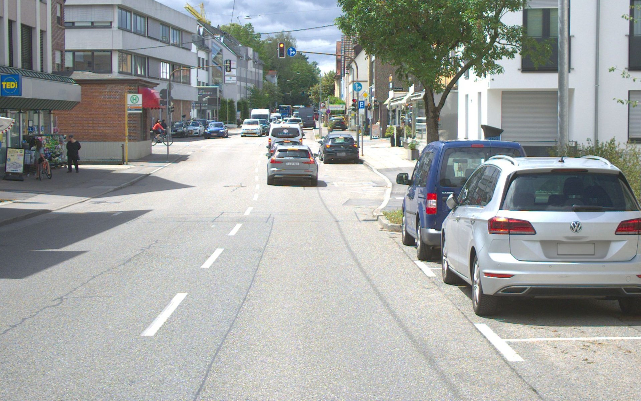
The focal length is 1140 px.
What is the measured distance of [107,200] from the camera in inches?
1358

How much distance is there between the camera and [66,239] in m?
20.8

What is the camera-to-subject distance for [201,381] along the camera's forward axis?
324 inches

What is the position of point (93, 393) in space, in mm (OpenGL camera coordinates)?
(-1497, -1303, -7634)

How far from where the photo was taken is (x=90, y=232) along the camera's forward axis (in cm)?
2254

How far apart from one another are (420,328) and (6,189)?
27.3 m

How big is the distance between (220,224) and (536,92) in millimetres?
15282

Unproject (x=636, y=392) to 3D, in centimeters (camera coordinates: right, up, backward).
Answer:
(221, -135, -795)

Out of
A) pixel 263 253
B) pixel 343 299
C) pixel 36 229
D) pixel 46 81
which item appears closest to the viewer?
pixel 343 299

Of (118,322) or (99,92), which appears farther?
(99,92)

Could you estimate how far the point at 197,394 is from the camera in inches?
300

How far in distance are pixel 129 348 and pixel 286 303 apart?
3255 mm

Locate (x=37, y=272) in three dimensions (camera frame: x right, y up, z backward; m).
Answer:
(-3.75, -1.00, -15.27)

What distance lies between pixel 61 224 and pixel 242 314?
14397 mm

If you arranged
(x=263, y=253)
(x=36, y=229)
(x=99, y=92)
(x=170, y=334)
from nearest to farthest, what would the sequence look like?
(x=170, y=334) → (x=263, y=253) → (x=36, y=229) → (x=99, y=92)

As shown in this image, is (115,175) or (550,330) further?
(115,175)

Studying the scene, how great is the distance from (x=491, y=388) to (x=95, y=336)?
368cm

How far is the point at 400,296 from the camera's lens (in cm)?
1312

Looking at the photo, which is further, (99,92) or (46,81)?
(99,92)

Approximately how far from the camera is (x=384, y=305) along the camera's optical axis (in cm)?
1236

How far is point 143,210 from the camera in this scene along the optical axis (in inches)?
1159

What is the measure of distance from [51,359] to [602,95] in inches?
1112

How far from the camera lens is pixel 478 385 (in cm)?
826
